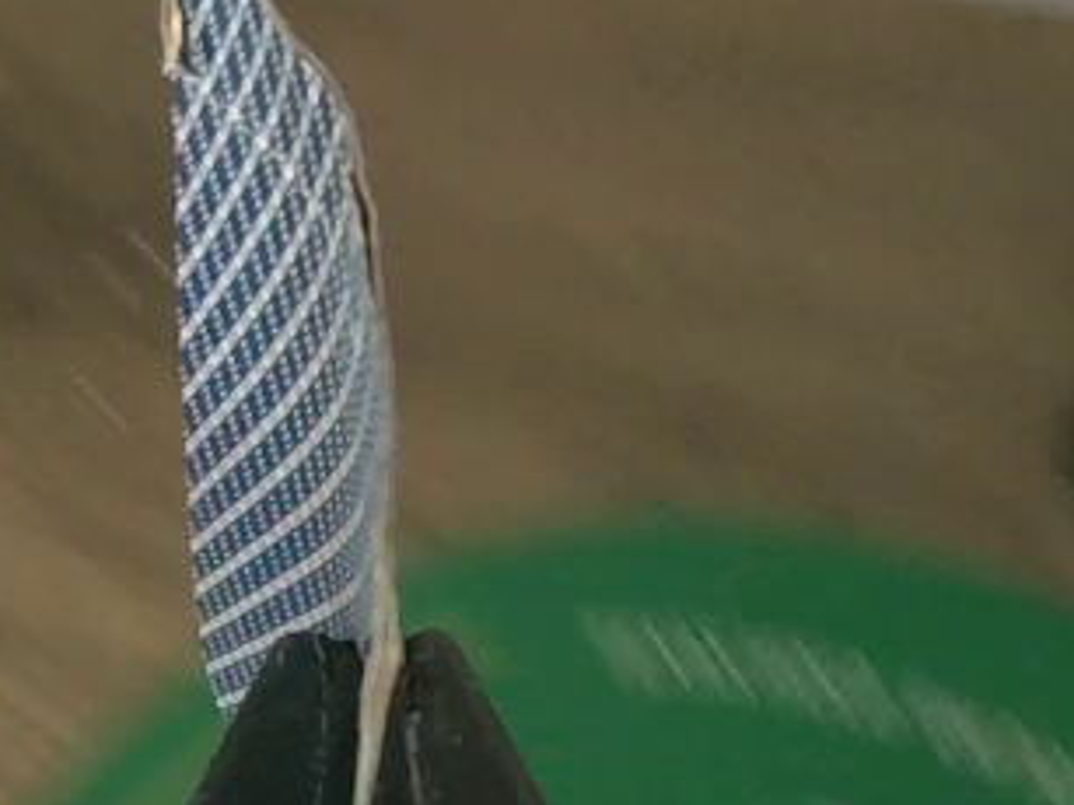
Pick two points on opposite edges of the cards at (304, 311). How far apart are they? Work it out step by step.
Real size ≈ 1.4 cm
Opposite edges: (178, 318), (381, 307)
Size in the image = √((381 − 178)² + (318 − 307)²) = 203 px
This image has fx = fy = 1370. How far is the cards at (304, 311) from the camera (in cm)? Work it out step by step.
Distance = focal length × real size ÷ size in the image = 1370 × 1.4 ÷ 203 = 9.4 cm
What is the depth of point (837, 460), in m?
0.445
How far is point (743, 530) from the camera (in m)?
0.438
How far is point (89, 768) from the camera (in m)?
0.451
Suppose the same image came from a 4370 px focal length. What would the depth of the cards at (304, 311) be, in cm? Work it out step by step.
Distance = focal length × real size ÷ size in the image = 4370 × 1.4 ÷ 203 = 30.1 cm
